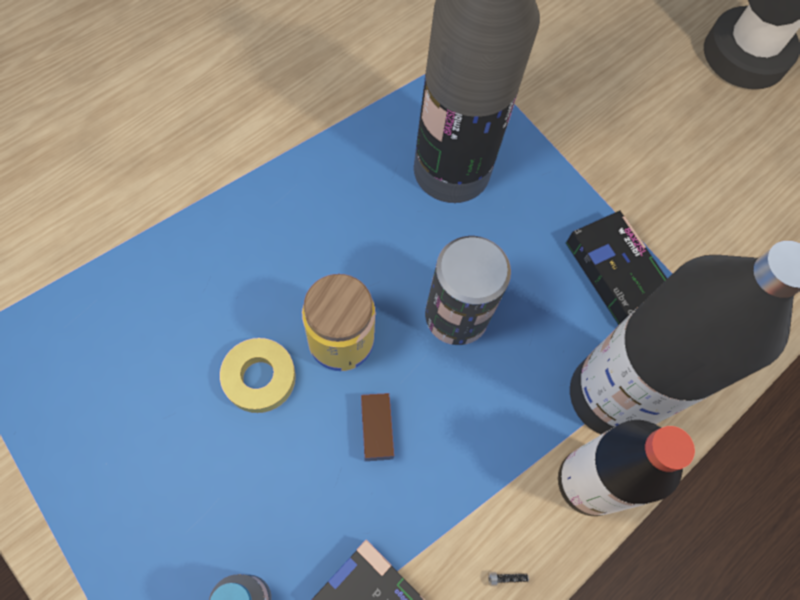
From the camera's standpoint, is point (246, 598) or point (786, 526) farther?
point (786, 526)

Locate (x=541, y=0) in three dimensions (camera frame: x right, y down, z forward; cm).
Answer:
(18.2, -38.5, 88.2)

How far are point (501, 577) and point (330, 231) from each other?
384mm

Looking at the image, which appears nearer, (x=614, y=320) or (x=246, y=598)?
(x=246, y=598)

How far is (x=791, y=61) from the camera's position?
820 mm

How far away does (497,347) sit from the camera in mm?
702

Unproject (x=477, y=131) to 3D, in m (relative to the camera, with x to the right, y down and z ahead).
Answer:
(0.072, -0.157, 0.640)

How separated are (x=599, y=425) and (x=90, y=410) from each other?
0.486m

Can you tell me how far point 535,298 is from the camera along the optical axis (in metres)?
0.725

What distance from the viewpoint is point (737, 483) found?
1329 millimetres

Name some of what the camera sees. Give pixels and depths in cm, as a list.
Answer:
- bottle (625,468): 51.4 cm

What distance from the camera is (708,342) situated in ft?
1.477

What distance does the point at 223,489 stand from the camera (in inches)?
25.03

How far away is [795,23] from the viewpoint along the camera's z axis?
77.1cm

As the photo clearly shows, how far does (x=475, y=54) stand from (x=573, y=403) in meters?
0.344

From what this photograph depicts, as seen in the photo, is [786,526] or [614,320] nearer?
[614,320]

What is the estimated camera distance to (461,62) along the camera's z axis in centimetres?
56.1

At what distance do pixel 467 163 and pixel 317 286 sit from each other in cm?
20.6
